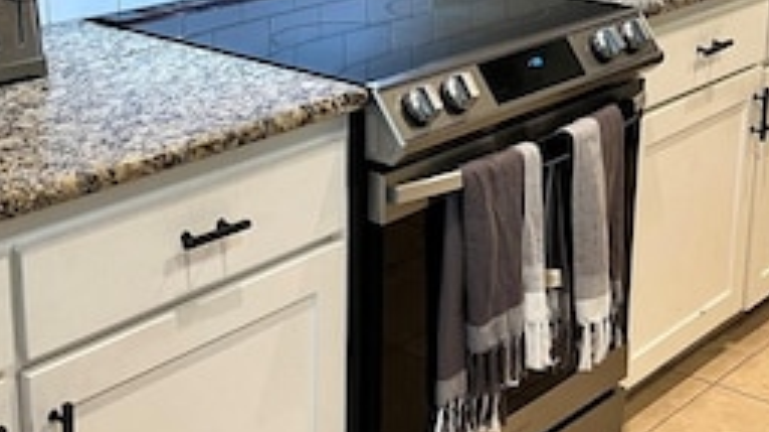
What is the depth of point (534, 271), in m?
2.303
